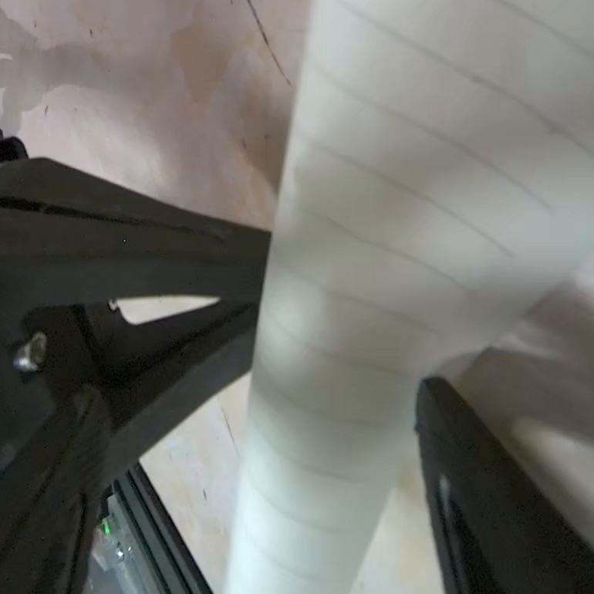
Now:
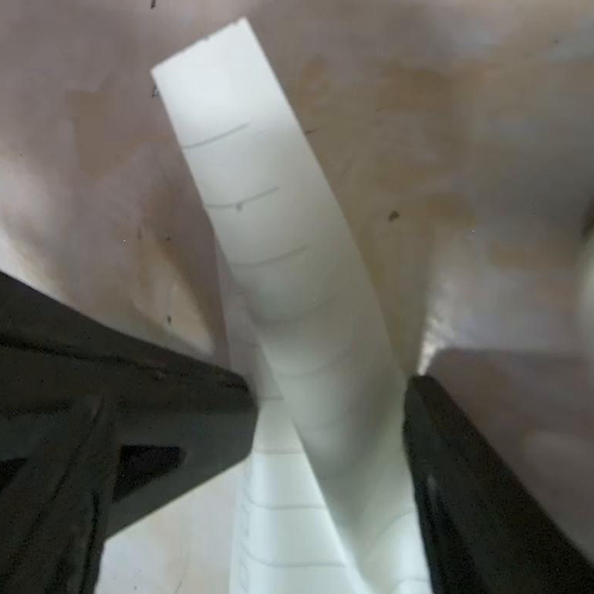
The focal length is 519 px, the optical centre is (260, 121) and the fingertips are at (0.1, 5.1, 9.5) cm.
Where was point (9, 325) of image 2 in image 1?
[91, 206]
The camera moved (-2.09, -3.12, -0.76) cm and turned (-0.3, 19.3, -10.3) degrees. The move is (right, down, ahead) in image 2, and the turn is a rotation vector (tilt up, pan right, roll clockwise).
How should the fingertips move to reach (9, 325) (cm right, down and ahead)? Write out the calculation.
Match in image 1: (91, 206)
Lens distortion: small
Corrected for the turn = (91, 206) rotated by (0.3, -19.3, 10.3) degrees = (-151, 164)
Disparity in y = 164 - 325 = -161 px
Pixels from centre = 164 - 121 = 43 px
Depth = (focal length · move down - pixels from centre · move ahead) / disparity = (519 · (-3.12) - 43 · (-0.76)) / (-161) = (-1619.28 - (-32.68)) / (-161) = -1586.6 / (-161) = 9.9 cm
Right of the camera ≈ -4.8 cm
Down from the camera ≈ 3.6 cm
From the fingertips = (right, down, depth) - fingertips = (-4.8, 3.6, 9.9) - (0.1, 5.1, 9.5) = (-4.9, -1.5, 0.4) cm
Between the fingers? maybe
